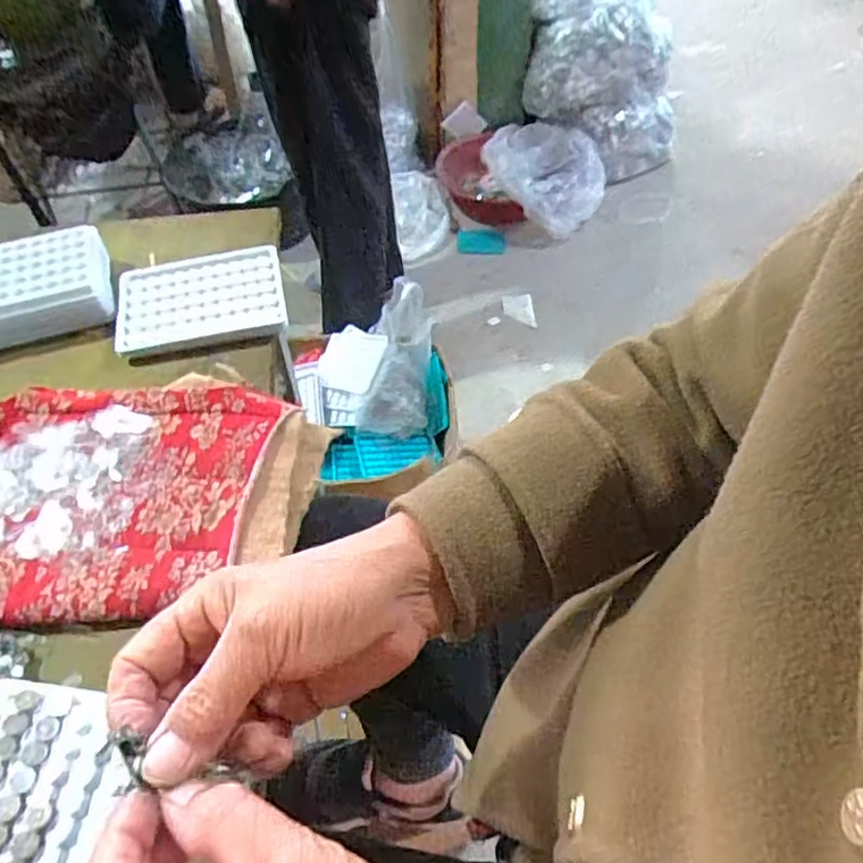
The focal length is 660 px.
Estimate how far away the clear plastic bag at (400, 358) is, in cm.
99.6
